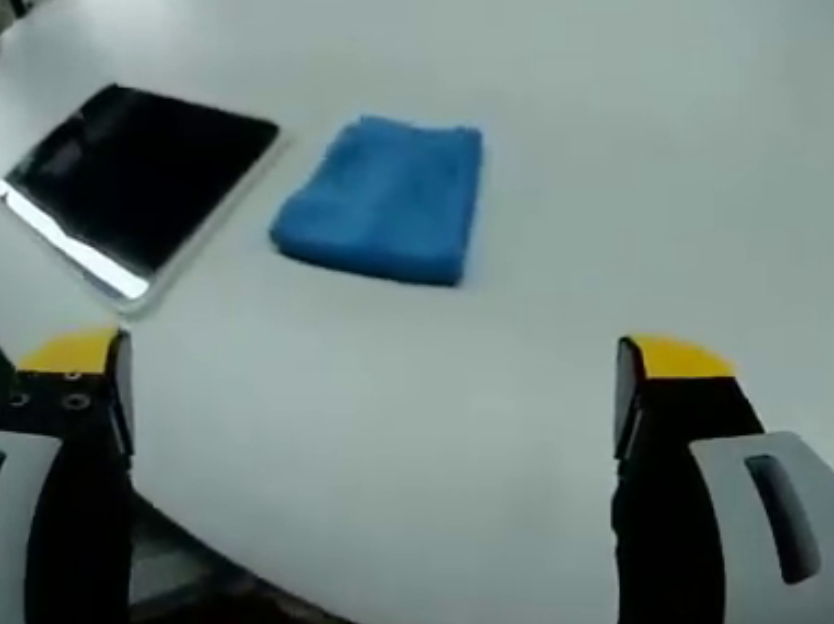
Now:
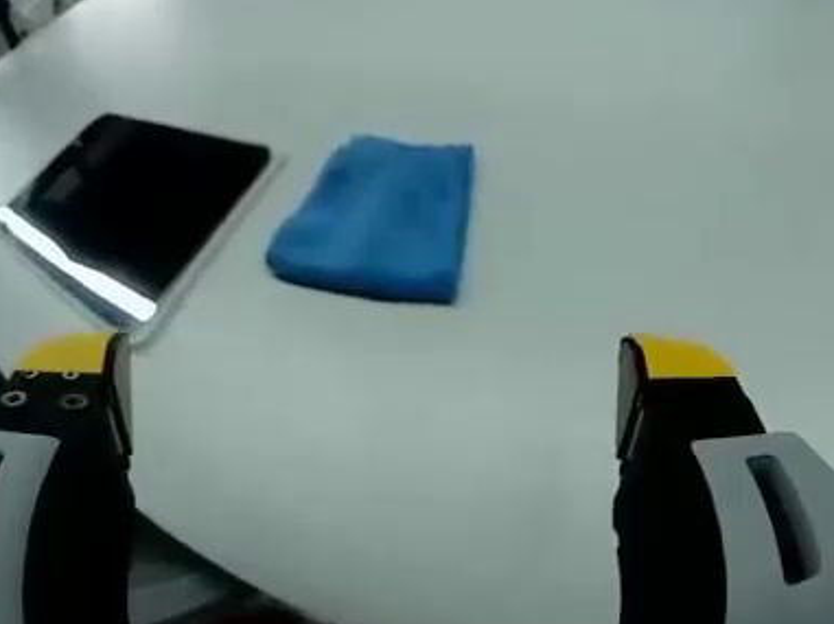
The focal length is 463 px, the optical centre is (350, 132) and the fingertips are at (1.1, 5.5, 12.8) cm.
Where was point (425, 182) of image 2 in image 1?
[433, 165]
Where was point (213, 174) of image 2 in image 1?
[218, 149]
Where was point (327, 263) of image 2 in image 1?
[332, 240]
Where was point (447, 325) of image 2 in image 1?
[452, 309]
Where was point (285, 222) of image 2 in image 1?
[291, 198]
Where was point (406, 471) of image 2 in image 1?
[405, 456]
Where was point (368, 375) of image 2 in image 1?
[370, 355]
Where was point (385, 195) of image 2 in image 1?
[392, 176]
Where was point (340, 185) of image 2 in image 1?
[348, 163]
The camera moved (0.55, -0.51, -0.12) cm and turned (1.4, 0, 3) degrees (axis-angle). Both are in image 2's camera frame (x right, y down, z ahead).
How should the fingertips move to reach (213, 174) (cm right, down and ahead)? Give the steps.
Same point in image 1: (218, 149)
Lens distortion: small
With the camera's turn undone = (218, 149) rotated by (-1.4, 0, -3) degrees = (219, 167)
Disparity in y = 167 - 174 = -7 px, too small to triangulate
Estimated depth: about 30.3 cm
Right of the camera: about -9.3 cm
Down from the camera: about 2.8 cm
Offset = (right, down, depth) - fingertips = (-9.3, 2.8, 30.3) - (1.1, 5.5, 12.8) = (-10.4, -2.7, 17.5) cm
Between the fingers? no
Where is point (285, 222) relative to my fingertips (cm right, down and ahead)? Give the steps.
Same point in image 1: (291, 198)
Lens distortion: small
With the camera's turn undone = (291, 198) rotated by (-1.4, 0, -3) degrees = (295, 213)
Disparity in x = 295 - 285 = 10 px
Pixels from centre = 295 - 350 = -55 px
Depth = (focal length * move right - pixels from centre * move ahead) / disparity = (463 * 0.55 - (-55) * (-0.12)) / 10 = (254.65 - 6.6) / 10 = 248.05 / 10 = 24.8 cm
Right of the camera = (x - centre x) * depth / focal length = (285 - 350) * 24.8 / 463 = -3.5 cm
Down from the camera = (y - centre y) * depth / focal length = (222 - 132) * 24.8 / 463 = 4.8 cm
Offset = (right, down, depth) - fingertips = (-3.5, 4.8, 24.8) - (1.1, 5.5, 12.8) = (-4.6, -0.7, 12.0) cm
Between the fingers? no
